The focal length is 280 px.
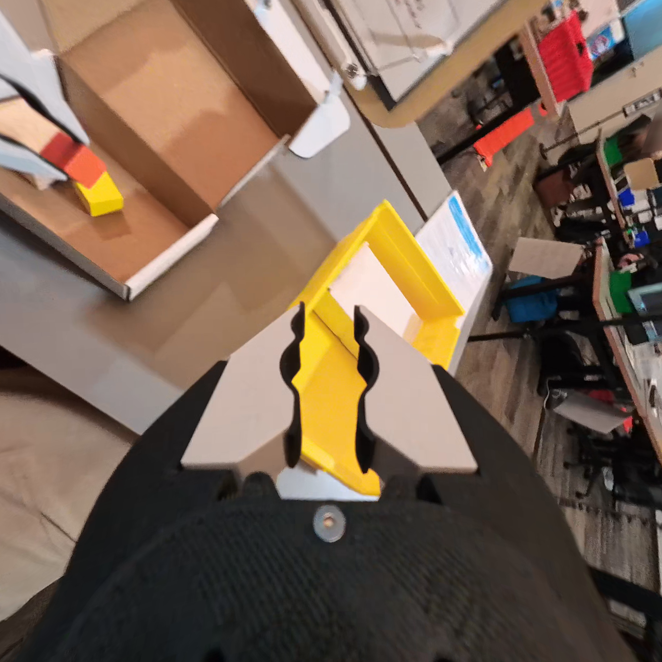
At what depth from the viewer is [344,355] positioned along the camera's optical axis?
1.325 ft

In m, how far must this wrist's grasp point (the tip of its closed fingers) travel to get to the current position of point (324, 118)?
0.434

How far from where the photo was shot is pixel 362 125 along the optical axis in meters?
0.502

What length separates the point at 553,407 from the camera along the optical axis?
8.750 feet

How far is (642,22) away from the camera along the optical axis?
4.249 m

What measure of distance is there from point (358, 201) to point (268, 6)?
0.274 m

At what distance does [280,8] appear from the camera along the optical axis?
1.356 ft

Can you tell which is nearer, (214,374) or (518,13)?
(214,374)

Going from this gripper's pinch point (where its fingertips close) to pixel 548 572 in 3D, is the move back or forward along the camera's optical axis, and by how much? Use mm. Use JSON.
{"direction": "back", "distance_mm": 106}

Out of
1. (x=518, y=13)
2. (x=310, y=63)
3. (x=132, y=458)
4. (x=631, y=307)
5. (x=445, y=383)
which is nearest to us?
(x=132, y=458)

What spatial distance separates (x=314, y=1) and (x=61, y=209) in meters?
0.294

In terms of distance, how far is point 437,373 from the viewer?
89 mm

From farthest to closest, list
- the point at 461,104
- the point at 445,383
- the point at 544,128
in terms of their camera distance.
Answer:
the point at 544,128 > the point at 461,104 > the point at 445,383

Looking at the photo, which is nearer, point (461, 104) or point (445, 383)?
point (445, 383)

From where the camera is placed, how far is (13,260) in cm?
22.0

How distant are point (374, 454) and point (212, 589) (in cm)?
4.3

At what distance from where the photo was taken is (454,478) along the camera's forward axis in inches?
2.41

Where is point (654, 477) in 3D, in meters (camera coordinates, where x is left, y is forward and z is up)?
(-2.985, 2.564, -1.355)

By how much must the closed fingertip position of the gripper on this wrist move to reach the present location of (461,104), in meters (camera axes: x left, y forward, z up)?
(-1.199, 2.393, 2.063)

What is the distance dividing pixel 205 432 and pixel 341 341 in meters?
0.332

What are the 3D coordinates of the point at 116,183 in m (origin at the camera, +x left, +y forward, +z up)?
(0.205, 0.266, 0.141)

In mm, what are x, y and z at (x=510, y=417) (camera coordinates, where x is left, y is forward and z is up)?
(-1462, 2259, -700)

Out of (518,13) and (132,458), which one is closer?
(132,458)

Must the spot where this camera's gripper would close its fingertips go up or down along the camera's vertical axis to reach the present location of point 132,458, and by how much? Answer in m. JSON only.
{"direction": "down", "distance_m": 0.044}

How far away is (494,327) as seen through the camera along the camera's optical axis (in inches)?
90.76

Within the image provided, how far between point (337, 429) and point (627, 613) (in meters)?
4.769

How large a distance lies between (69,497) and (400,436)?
0.350m
